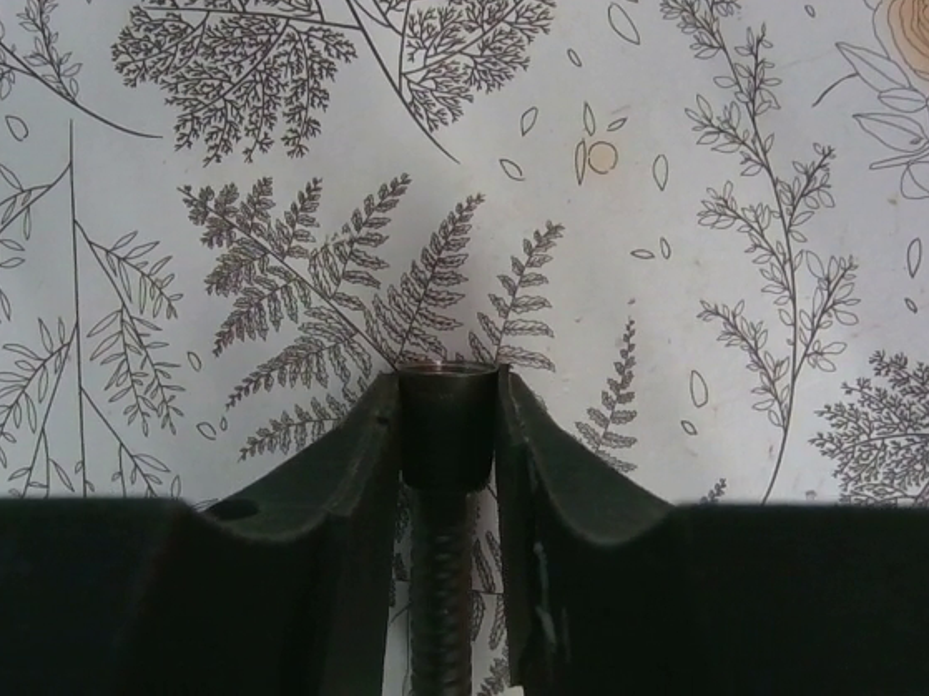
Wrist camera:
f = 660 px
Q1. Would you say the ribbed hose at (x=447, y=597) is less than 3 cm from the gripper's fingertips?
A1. nope

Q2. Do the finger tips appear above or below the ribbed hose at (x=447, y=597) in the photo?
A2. above

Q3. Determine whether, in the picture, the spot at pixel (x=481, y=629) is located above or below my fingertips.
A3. below

